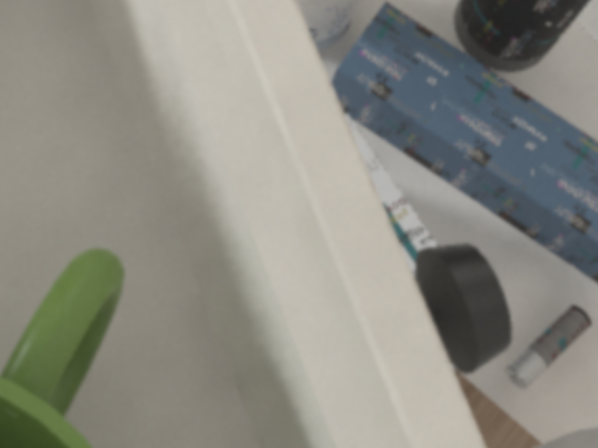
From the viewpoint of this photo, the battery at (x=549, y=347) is 68.1 centimetres away.
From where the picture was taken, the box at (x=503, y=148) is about 67.8 centimetres away.
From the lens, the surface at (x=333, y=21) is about 69.0 centimetres away.
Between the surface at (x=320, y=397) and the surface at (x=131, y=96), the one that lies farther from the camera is the surface at (x=131, y=96).
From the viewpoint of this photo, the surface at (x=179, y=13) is 26.1 centimetres away.
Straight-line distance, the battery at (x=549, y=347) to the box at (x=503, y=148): 10.2 centimetres.
